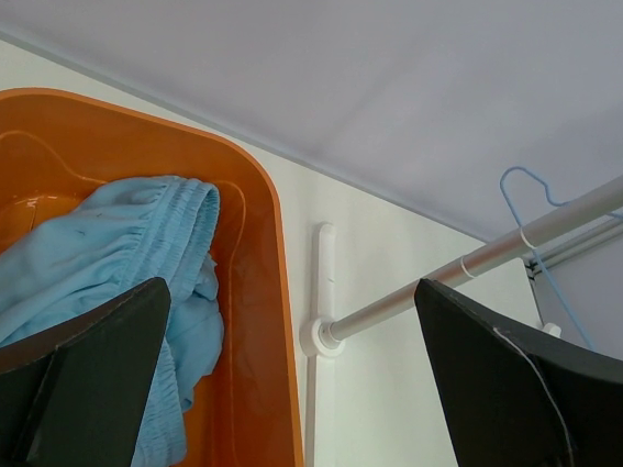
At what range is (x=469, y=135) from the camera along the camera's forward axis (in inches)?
28.01

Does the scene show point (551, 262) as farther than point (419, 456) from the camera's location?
Yes

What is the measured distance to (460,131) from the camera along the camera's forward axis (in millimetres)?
703

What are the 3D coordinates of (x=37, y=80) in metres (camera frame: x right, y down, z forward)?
(-0.366, -0.204, 0.558)

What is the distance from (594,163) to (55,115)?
0.817m

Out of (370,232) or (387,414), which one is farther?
(370,232)

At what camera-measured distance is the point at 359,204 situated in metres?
0.773

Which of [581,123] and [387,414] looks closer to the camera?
[387,414]

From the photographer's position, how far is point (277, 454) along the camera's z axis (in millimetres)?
335

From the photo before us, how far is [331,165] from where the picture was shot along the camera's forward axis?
774 mm

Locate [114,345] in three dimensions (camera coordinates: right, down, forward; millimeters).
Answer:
(-49, 28, 104)

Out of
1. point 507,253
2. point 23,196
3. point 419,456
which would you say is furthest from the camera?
point 419,456

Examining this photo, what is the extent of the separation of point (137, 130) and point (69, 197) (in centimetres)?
12.9

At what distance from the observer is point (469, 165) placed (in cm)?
76.7

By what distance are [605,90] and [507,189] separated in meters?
0.232

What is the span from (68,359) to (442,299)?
9.9cm

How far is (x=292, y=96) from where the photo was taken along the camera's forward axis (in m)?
0.655

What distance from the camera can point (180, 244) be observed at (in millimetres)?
423

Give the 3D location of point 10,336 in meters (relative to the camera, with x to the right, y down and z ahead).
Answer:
(-0.243, 0.084, 0.335)

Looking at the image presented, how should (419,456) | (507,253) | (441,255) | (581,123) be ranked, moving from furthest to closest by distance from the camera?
(441,255) > (581,123) > (419,456) > (507,253)

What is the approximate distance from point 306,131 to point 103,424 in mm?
653

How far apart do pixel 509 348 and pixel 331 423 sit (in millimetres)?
467

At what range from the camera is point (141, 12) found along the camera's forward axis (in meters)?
0.553
